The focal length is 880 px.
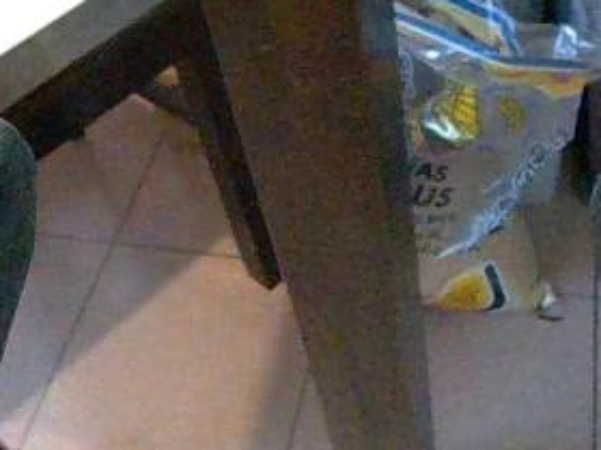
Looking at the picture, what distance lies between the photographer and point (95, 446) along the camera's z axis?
0.919 meters

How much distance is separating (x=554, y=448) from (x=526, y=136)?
30.0 cm

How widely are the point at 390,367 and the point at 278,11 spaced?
27.7 centimetres

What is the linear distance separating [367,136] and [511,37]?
39.4cm

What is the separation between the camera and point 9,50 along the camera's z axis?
675mm

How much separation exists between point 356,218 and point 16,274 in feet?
1.116

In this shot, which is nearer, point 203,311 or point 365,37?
point 365,37

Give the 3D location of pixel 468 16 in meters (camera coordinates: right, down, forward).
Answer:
(0.149, -0.185, 0.765)

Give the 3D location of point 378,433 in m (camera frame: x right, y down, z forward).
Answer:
(0.053, 0.143, 0.634)

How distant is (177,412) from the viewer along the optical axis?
0.929 m

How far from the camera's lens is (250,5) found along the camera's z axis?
0.336 meters

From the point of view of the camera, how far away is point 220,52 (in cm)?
36.2

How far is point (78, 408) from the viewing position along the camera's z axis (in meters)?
0.945

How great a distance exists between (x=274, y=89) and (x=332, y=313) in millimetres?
177

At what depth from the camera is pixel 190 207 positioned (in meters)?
1.086

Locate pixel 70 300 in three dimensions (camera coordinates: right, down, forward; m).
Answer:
(-0.268, 0.086, 1.029)

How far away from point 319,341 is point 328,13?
0.258 metres

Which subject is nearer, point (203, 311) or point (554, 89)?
point (554, 89)

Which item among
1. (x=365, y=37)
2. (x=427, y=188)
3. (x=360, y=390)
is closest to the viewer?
(x=365, y=37)

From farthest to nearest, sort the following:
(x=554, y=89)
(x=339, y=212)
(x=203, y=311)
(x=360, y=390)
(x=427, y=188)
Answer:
(x=203, y=311) > (x=427, y=188) > (x=554, y=89) > (x=360, y=390) > (x=339, y=212)

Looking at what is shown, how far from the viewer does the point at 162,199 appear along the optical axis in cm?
110.2

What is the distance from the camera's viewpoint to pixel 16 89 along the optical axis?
25.18 inches

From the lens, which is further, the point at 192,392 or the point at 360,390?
the point at 192,392
